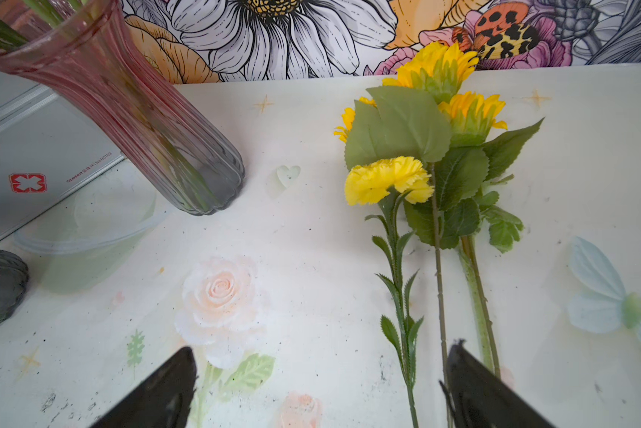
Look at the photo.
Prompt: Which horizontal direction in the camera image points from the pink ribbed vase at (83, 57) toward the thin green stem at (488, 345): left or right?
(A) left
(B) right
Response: B

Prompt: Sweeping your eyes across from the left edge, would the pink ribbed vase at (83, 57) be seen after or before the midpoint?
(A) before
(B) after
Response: A

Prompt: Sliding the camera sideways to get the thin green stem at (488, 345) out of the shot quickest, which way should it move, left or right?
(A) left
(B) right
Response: A

